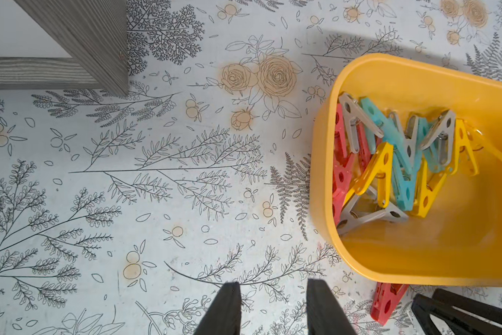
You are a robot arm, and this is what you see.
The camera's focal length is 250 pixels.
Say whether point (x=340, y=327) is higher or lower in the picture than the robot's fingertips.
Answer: Lower.
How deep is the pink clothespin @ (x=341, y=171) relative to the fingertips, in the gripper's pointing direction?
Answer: 13.4 centimetres.
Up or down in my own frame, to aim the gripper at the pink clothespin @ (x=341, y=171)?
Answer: Down.
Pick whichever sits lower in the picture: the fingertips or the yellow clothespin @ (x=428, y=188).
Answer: The fingertips.
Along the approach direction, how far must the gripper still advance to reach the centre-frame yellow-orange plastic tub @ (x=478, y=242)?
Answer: 13.3 centimetres.
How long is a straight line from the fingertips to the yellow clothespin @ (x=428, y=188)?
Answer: 22.9 centimetres.
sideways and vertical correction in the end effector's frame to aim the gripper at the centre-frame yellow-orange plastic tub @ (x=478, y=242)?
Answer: Right by 22.4 centimetres and down by 11.8 centimetres.
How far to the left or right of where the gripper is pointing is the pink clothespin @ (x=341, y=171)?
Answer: Right by 6.8 centimetres.
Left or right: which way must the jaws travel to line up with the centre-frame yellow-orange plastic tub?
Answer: Right.
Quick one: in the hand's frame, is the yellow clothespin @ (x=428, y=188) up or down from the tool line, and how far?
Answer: Down by 6.2 centimetres.
